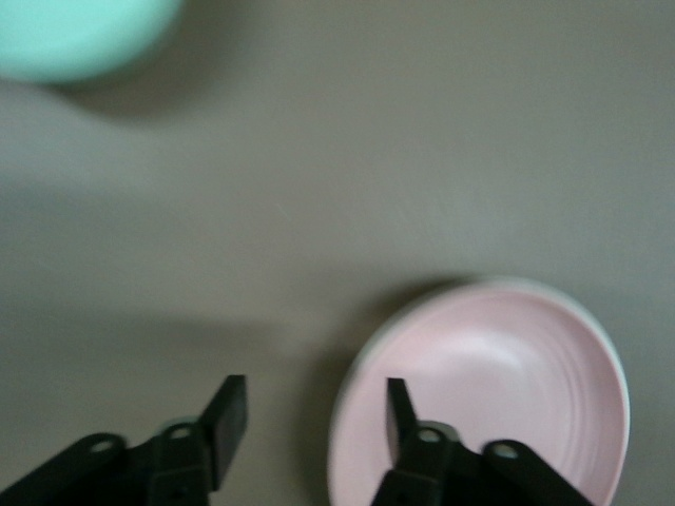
Locate a pink plate and estimate the distance from the camera (centimetres). Answer in JSON.
Answer:
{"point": [496, 401], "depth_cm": 26.0}
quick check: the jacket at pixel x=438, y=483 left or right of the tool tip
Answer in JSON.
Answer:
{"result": null}
